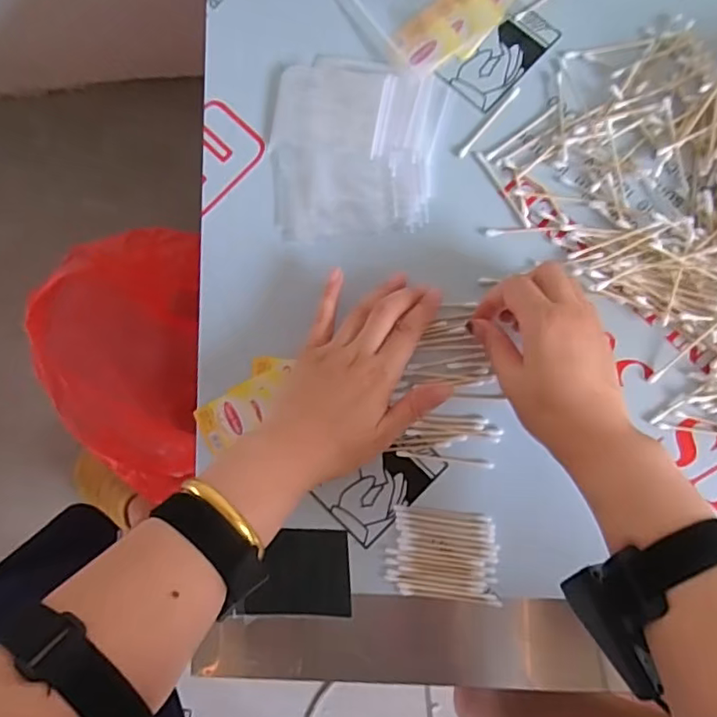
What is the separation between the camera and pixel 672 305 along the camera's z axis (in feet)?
1.35

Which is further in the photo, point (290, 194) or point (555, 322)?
point (290, 194)

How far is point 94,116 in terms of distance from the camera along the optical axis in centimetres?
100.0

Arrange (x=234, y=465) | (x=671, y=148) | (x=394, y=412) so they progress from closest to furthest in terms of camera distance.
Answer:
(x=234, y=465)
(x=394, y=412)
(x=671, y=148)

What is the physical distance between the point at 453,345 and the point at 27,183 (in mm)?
945

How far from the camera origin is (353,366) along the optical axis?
389mm

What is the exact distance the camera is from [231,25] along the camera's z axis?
0.49 metres

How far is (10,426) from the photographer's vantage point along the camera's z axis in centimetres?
97.5

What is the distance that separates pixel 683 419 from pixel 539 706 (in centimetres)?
27.8

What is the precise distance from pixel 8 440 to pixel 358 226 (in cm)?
83.5

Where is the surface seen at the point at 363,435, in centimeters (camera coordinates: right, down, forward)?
(0.3, 5.1, 37.5)

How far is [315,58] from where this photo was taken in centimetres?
47.7

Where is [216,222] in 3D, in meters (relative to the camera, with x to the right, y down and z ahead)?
(-0.117, -0.112, 0.466)

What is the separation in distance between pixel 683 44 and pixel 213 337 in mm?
434

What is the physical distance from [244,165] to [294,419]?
0.23 meters

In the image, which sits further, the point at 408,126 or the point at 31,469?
the point at 31,469

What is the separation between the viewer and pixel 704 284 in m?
0.42

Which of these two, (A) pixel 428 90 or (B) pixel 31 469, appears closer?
(A) pixel 428 90

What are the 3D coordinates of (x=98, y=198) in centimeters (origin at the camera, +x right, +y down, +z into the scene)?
(-47.5, -29.1, 102.7)

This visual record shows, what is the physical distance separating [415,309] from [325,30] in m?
0.27

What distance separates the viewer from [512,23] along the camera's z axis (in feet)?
1.52

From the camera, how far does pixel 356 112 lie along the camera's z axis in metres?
0.46

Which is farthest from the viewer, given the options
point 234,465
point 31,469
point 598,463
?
point 31,469
